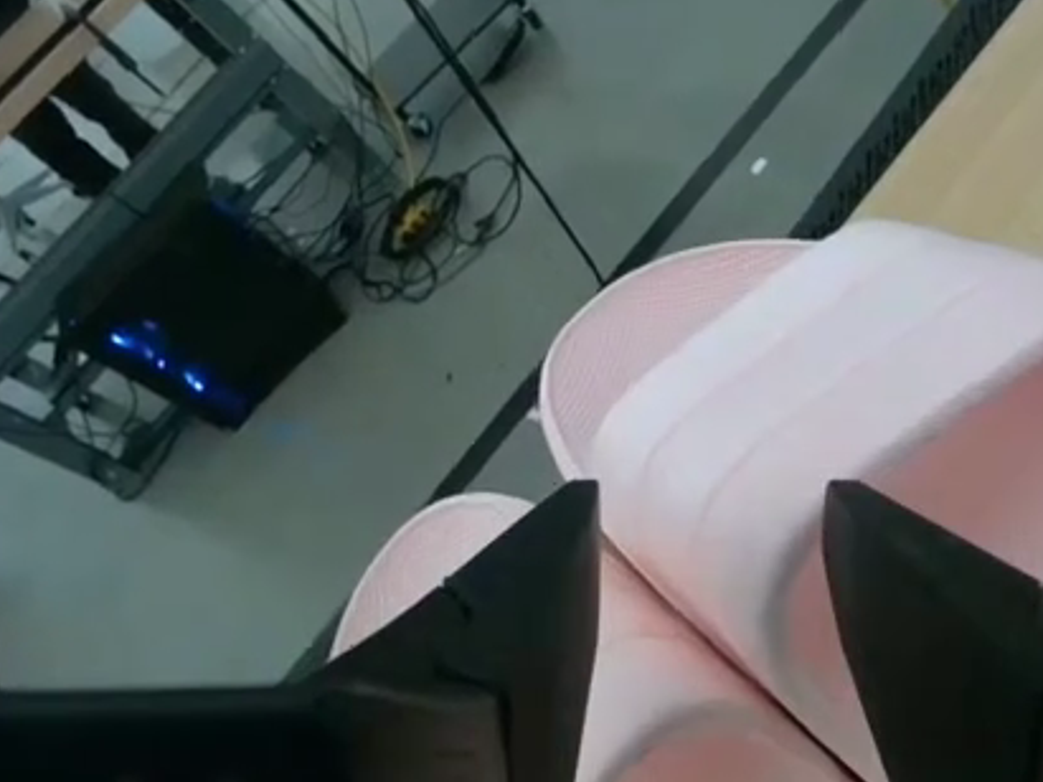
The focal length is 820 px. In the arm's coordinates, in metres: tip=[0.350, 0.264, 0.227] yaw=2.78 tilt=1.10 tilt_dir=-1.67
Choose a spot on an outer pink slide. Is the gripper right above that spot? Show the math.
Outer pink slide: pixel (701, 762)
Where the gripper would land: (754, 564)
Offset right in the picture: about -0.018 m
Offset up in the picture: about -0.020 m
Picture right, in the arm's axes = (cos(yaw), sin(yaw)) = (cos(2.78), sin(2.78)) = (-0.935, 0.354)
Picture up, in the arm's axes = (-sin(yaw), cos(yaw)) = (-0.354, -0.935)
Move = offset right * picture right + offset up * picture up = -0.018 * (-0.935, 0.354) + (-0.020) * (-0.354, -0.935) = (0.024, 0.012) m
Target = tip + move = (0.350, 0.264) + (0.024, 0.012) = (0.374, 0.276) m
Length of the move = sqrt(0.024^2 + 0.012^2) = 0.027 m
Lined up (within 0.02 m)? 0.027 >= 0.02, so no
